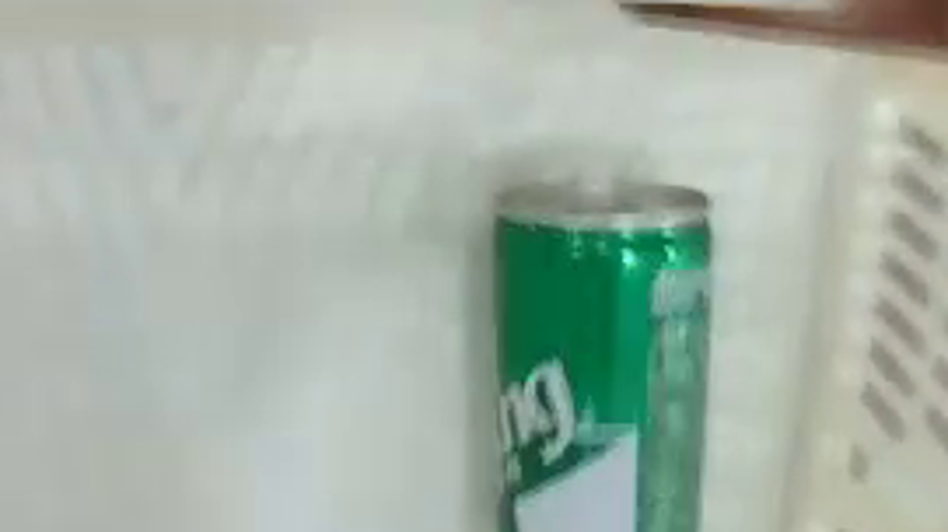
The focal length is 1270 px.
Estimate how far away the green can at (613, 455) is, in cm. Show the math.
True span ≈ 5.0 cm
Endpoints: (498, 455), (701, 455)
Span in pixels = 701 − 498 = 203 px
Depth = focal length × true span / span in pixels = 1270 × 5.0 / 203 = 31.3 cm
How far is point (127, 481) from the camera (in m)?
0.32
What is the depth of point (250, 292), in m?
0.31
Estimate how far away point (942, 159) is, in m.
0.28
